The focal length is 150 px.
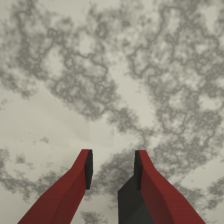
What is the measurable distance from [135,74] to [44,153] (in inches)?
4.19

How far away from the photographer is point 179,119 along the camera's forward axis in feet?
0.411

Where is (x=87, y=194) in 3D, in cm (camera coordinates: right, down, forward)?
(-2.5, 8.3, 15.0)

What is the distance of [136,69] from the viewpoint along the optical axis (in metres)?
0.113

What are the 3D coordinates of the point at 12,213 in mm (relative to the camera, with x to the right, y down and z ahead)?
(-105, 108, 158)

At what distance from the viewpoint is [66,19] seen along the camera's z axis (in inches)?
4.08

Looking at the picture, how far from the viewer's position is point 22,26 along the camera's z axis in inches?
4.15

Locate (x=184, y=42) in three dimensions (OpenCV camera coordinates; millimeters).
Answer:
(53, -51, 107)

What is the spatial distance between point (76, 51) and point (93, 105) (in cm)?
4.3

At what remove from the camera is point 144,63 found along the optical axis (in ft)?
0.367

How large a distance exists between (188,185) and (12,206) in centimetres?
18.3

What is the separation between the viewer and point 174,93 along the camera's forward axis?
0.389ft

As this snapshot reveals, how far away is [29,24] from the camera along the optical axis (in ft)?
0.344

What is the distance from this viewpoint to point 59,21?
0.341ft

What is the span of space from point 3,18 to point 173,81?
5.21 inches

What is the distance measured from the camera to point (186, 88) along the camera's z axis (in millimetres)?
117

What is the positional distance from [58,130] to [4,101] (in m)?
0.048
